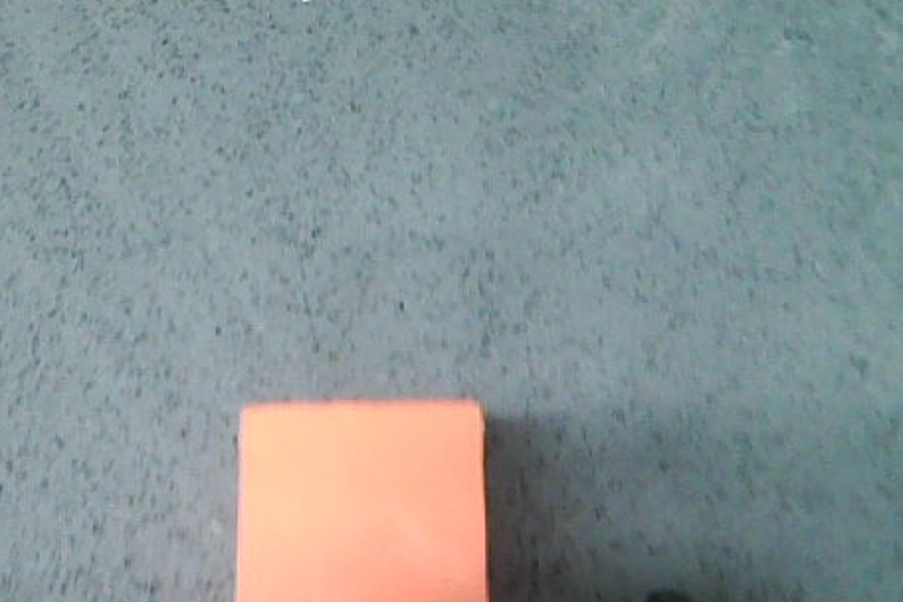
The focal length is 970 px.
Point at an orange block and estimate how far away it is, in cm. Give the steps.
Pixel: (363, 547)
Edges: (238, 548), (486, 548)
Apparent size = 486 − 238 = 248 px
Real size ≈ 5.8 cm
Depth = focal length × real size / apparent size = 970 × 5.8 / 248 = 22.7 cm
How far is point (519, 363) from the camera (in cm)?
31.0
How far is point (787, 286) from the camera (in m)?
0.317
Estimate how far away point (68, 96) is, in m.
0.356
